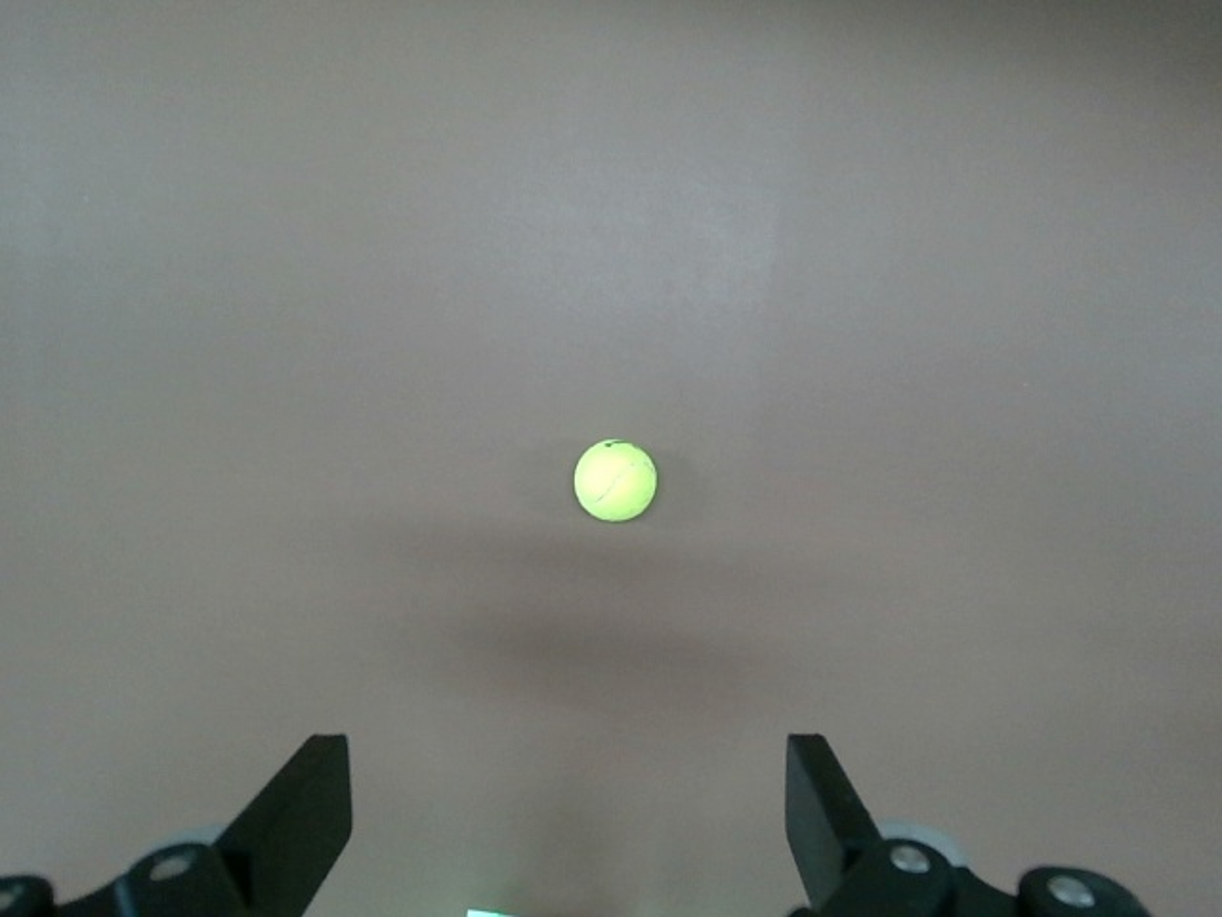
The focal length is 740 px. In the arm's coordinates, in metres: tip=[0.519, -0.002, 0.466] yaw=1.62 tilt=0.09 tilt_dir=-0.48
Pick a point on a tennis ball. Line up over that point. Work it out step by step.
Tennis ball: pixel (617, 476)
Going straight down, the gripper lands at: (628, 455)
Gap right in the picture ≈ -0.009 m
Gap up in the picture ≈ -0.016 m
Picture right, in the arm's axes = (cos(yaw), sin(yaw)) = (cos(1.62), sin(1.62)) = (-0.049, 0.999)
Picture up, in the arm's axes = (-sin(yaw), cos(yaw)) = (-0.999, -0.049)
Move = gap right * picture right + gap up * picture up = -0.009 * (-0.049, 0.999) + (-0.016) * (-0.999, -0.049) = (0.016, -0.008) m
Target = tip + move = (0.519, -0.002) + (0.016, -0.008) = (0.535, -0.010) m
Length of the move = sqrt(0.016^2 + (-0.008)^2) = 0.018 m
Lined up before the move (within 0.02 m)? 0.018 < 0.02, so yes
